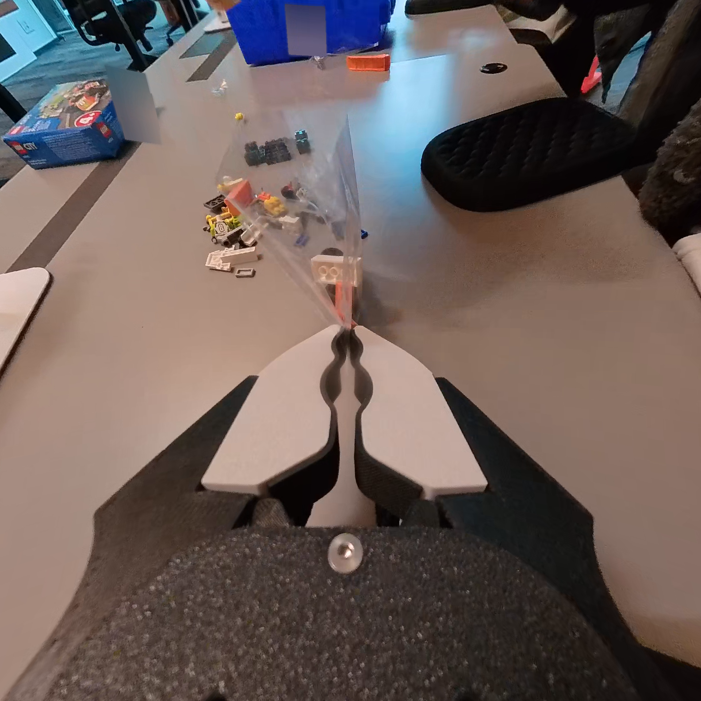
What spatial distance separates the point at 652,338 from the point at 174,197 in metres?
0.463

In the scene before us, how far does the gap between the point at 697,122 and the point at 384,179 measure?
22.3 centimetres

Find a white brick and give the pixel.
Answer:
(336, 274)

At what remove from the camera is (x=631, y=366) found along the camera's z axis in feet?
0.581

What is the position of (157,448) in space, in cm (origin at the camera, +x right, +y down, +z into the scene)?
(-12.5, 6.4, 19.1)

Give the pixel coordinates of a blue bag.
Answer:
[311, 30]

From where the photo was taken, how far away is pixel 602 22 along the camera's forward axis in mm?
576

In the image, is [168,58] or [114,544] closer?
[114,544]

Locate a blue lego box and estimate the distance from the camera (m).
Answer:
(64, 129), 0.392 m

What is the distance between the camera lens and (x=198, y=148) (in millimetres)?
405

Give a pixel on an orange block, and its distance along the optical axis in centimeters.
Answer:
(368, 62), 44.9 centimeters

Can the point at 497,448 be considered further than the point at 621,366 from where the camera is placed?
No

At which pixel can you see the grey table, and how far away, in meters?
[493,341], 0.198 meters

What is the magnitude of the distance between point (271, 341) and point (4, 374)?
0.740 feet

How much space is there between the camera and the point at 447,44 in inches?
18.80

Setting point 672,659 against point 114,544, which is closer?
point 114,544

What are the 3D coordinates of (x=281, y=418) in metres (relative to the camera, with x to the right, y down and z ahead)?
(-0.019, 0.018, 0.079)

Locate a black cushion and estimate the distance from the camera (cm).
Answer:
[531, 152], 26.6 cm

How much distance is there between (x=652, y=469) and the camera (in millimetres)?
149

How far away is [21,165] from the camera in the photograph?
7.247 feet

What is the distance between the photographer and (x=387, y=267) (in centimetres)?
24.5

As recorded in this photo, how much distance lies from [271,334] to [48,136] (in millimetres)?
477

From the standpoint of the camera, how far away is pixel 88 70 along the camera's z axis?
10.572ft
